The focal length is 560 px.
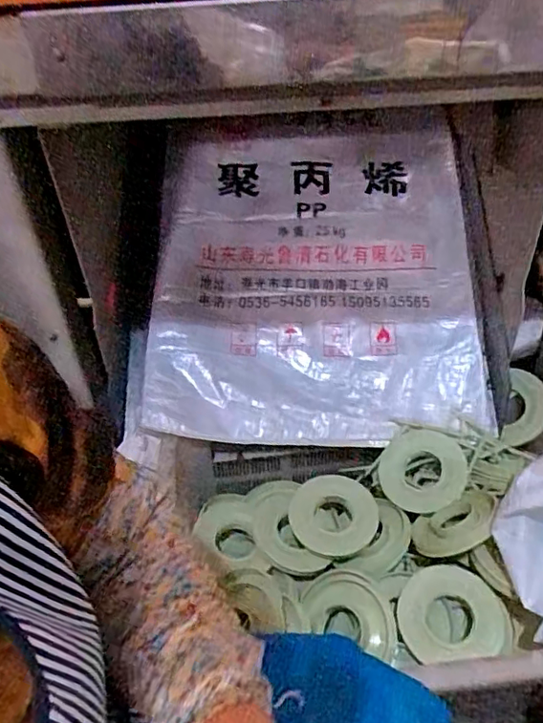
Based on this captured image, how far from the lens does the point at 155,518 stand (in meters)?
0.394

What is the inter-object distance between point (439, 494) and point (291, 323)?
14.52 inches

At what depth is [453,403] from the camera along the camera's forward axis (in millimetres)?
922

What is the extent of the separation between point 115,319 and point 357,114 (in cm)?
59.0

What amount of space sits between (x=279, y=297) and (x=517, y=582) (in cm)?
56.4

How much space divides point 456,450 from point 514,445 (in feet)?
0.323

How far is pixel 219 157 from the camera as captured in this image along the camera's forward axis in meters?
1.059

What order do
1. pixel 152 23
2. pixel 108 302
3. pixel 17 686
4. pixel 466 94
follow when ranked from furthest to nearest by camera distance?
pixel 108 302, pixel 466 94, pixel 152 23, pixel 17 686

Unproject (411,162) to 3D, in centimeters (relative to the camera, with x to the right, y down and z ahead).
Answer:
(25.5, -36.3, 102.6)

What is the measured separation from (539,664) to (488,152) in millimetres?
761

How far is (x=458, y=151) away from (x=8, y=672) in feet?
3.264

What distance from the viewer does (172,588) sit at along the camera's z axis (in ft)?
1.162

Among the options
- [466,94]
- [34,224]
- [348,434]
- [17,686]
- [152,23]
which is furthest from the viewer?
[348,434]

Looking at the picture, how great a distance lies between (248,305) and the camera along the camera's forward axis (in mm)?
987

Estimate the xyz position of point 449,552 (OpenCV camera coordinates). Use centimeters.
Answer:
(23.9, 25.6, 75.7)

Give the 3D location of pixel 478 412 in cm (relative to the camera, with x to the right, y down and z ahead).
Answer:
(33.5, 8.2, 91.4)

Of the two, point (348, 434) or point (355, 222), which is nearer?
point (348, 434)

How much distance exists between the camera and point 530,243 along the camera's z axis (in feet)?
3.074

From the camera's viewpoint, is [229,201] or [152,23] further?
[229,201]

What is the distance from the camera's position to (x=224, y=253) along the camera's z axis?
3.302 ft

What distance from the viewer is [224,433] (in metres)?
0.892

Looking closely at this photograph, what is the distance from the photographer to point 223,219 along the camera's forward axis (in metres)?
1.025

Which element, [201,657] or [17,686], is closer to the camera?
[17,686]
